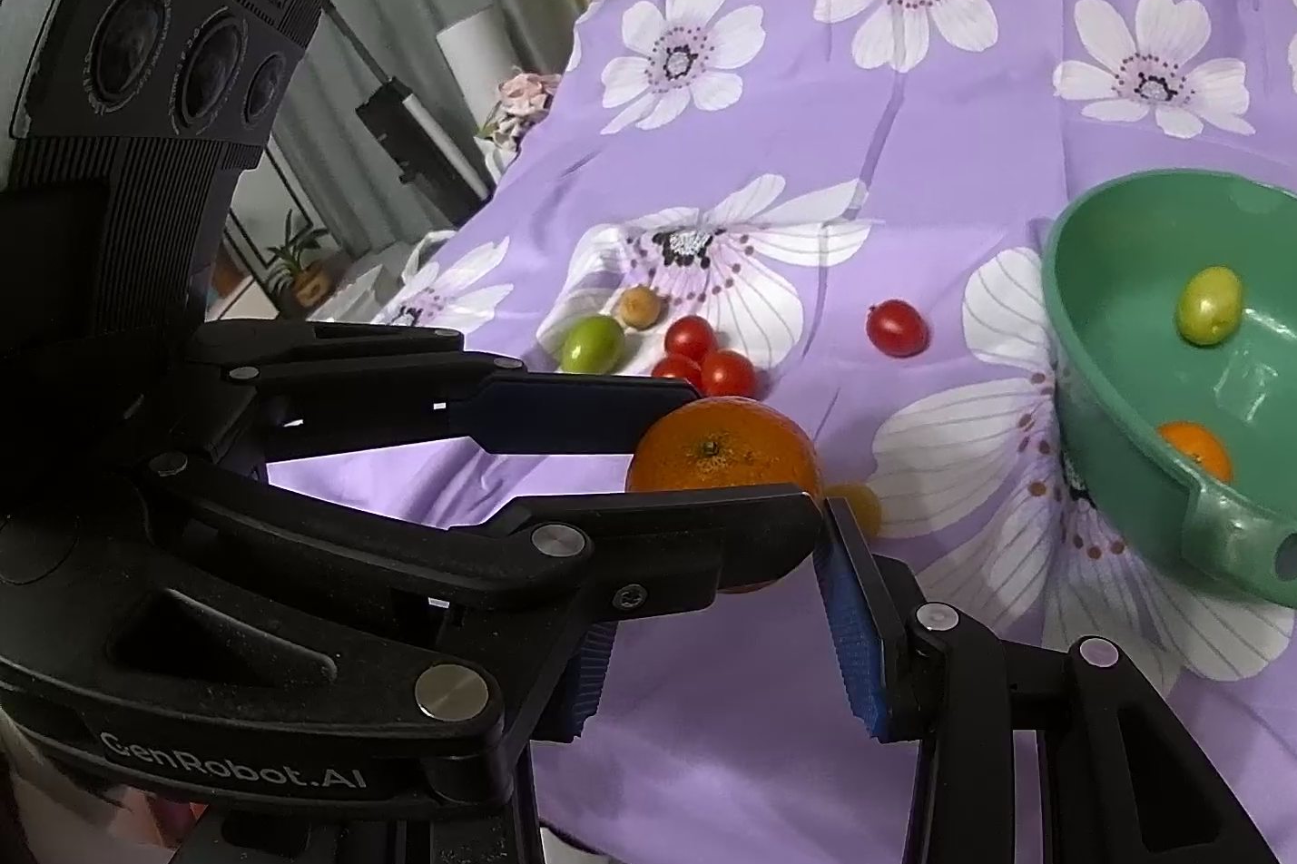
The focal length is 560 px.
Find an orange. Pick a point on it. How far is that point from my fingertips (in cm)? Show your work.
Where the fingertips would meet: at (728, 521), depth: about 12.9 cm
Orange: at (726, 458), depth: about 10.3 cm
Forward = object depth - fingertip depth = 10.3 - 12.9 = -2.6 cm
Right of the fingertips: about -0.1 cm
Down from the fingertips: about -2.0 cm
Total distance = sqrt(forward^2 + right^2 + down^2) = sqrt((-2.6)^2 + (-0.1)^2 + (-2.0)^2) = 3.3 cm
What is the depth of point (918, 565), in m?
0.186
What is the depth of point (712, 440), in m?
0.106
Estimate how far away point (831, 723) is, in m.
0.148
